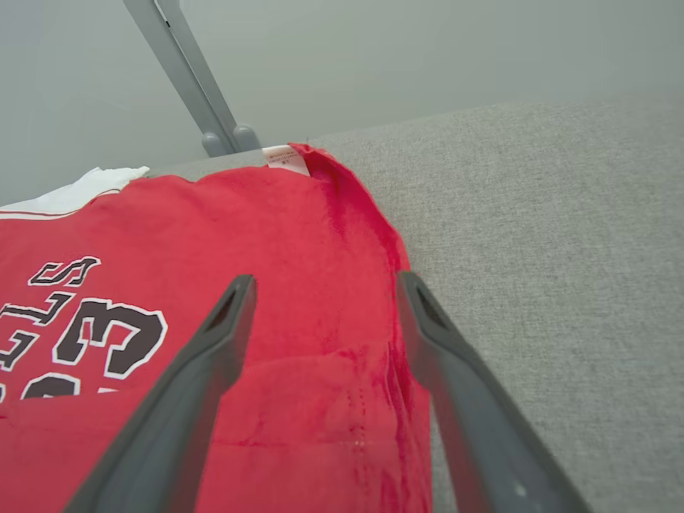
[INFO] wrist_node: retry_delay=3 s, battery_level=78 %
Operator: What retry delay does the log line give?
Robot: The retry delay is 3 s.
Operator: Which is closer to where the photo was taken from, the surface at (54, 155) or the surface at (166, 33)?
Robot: That would be the surface at (166, 33).
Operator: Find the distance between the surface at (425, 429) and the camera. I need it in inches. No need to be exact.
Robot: Maybe 5 in.
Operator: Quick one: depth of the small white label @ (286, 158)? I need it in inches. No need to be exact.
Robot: Close to 10 in.
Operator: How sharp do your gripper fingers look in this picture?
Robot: Blurry and out of focus
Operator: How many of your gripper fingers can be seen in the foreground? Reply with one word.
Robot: Two
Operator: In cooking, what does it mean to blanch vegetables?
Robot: Boil briefly, then chill in ice water
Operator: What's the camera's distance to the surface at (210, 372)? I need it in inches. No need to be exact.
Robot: The camera is 3 in from the surface at (210, 372).
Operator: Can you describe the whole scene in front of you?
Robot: A red garment with black and white lettering lies on a grey fabric surface, with part of it folded over. Two dark gripper fingers reach in from the bottom, and a plain grey background with slim grey bars is visible behind.
